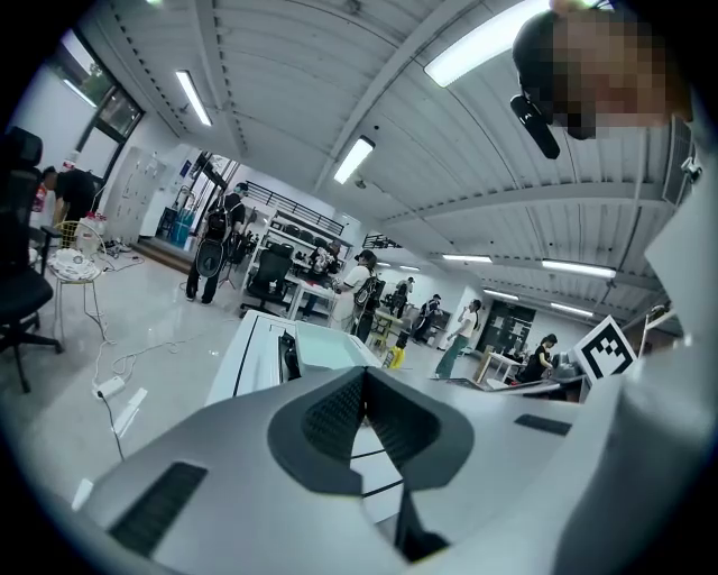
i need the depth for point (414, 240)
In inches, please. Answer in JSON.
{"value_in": 183.8}

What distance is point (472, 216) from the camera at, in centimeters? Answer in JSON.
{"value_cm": 247.0}

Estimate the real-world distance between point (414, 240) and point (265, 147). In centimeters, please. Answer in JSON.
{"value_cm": 428.2}

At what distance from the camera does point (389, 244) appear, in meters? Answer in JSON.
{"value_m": 5.270}

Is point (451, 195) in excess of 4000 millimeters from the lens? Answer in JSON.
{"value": false}

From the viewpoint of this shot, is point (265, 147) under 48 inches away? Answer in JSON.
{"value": false}

